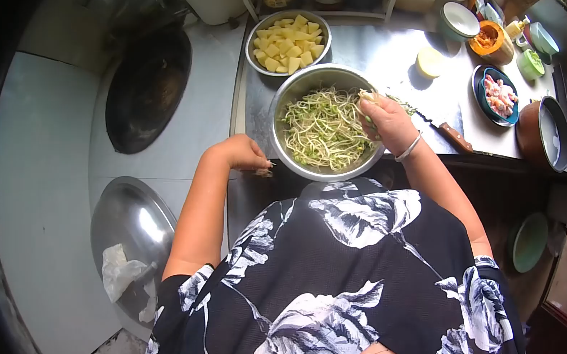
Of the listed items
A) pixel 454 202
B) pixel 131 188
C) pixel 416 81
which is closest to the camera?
pixel 454 202

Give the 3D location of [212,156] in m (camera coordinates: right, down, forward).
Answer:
(-0.116, -0.035, 0.350)

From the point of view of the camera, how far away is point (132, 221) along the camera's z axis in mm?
527

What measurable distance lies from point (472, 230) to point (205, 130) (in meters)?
0.62

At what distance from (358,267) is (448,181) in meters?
0.22

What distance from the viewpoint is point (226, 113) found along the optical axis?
1.810 ft

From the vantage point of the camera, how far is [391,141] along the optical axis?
0.29m

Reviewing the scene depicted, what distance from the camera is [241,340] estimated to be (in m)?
0.14

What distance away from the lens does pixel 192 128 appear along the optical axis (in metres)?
0.56

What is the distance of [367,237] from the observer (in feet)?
0.68

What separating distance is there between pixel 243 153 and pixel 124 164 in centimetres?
54.2

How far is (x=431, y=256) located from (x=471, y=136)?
1.613 feet

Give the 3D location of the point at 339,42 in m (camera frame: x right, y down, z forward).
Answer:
(0.391, -1.072, 1.473)

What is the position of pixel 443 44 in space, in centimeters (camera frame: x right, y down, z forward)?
(43.5, -40.3, 42.9)

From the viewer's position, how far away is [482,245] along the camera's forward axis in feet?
0.72

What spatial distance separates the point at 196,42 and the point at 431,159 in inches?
27.16

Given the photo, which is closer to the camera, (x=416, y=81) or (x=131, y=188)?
(x=416, y=81)

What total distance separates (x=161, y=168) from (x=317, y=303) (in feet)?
1.92

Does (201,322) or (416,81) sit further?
(416,81)

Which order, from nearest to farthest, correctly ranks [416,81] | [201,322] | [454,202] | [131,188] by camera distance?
1. [201,322]
2. [454,202]
3. [416,81]
4. [131,188]

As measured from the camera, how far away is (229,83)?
54.9cm

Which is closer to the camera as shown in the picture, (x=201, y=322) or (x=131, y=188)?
(x=201, y=322)

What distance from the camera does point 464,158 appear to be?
105.3cm
